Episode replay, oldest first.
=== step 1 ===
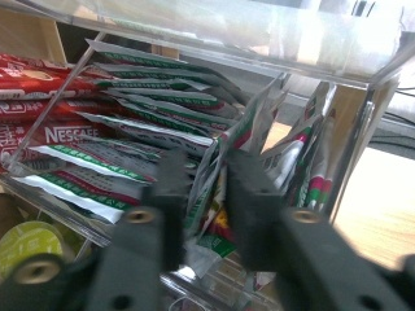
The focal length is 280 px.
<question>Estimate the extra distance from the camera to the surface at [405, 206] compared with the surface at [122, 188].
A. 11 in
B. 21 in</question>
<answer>A</answer>
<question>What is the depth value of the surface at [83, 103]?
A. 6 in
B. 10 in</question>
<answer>A</answer>
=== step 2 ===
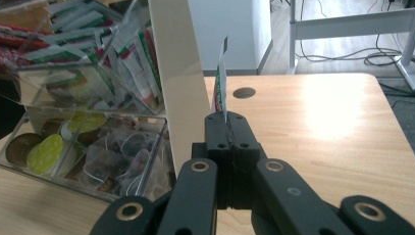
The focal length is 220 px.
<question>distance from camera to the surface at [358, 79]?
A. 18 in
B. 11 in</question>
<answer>A</answer>
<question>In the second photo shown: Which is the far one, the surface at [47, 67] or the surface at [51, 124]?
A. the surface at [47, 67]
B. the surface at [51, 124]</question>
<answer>B</answer>
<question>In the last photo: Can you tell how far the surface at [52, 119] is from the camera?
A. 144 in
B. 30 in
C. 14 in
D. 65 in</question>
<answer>C</answer>
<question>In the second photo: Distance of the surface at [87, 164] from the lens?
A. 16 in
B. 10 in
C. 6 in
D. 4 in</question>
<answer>B</answer>
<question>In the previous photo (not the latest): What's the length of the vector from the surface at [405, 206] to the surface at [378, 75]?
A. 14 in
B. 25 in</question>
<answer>A</answer>
